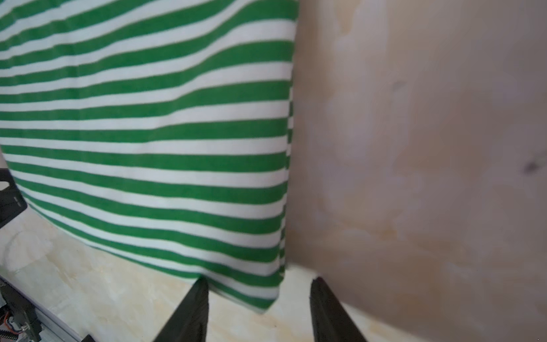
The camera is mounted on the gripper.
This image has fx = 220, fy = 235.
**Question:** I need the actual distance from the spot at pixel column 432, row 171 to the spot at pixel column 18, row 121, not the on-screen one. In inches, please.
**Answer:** around 8.1 inches

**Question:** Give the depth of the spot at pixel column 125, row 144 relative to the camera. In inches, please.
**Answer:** around 3.5 inches

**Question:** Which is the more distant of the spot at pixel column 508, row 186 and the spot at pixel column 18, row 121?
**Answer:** the spot at pixel column 18, row 121

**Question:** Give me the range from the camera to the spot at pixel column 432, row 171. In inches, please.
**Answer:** around 2.9 inches

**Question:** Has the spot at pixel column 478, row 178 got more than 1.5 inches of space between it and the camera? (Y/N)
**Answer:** Y

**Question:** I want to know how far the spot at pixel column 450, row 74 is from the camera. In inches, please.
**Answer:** around 2.5 inches

